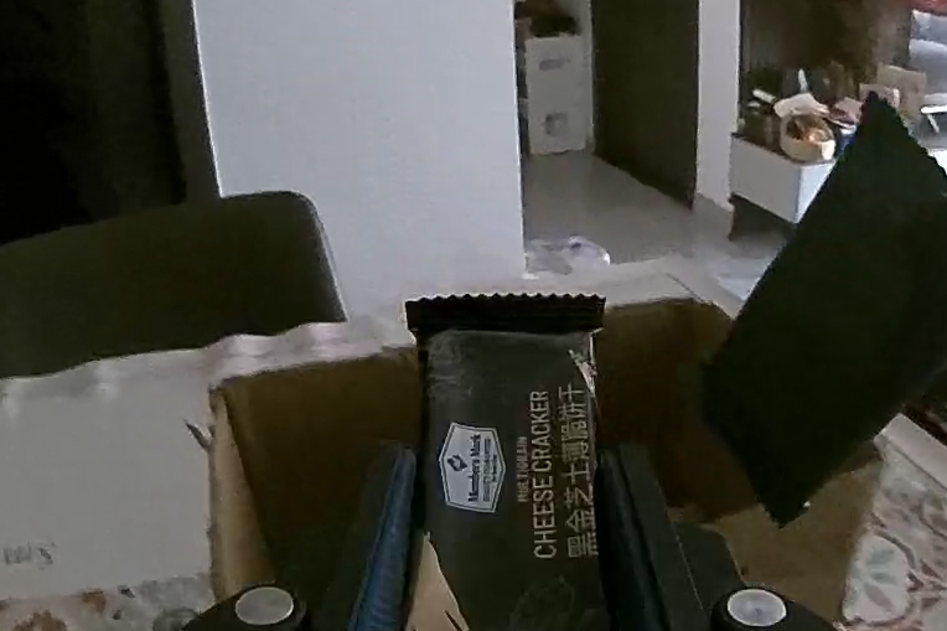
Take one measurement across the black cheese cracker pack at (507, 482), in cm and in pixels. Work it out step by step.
True size: about 2.7 cm
Opposite edges: (423, 482), (594, 482)
Size in pixels = 594 - 423 = 171 px
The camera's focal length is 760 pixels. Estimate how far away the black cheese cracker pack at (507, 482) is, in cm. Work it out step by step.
Distance = focal length * true size / size in pixels = 760 * 2.7 / 171 = 12.0 cm
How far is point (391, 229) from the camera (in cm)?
148.7
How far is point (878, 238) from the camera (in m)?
0.14
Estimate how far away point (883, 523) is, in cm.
40.4
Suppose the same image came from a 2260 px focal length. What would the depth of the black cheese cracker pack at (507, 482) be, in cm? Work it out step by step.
Distance = focal length * true size / size in pixels = 2260 * 2.7 / 171 = 35.7 cm
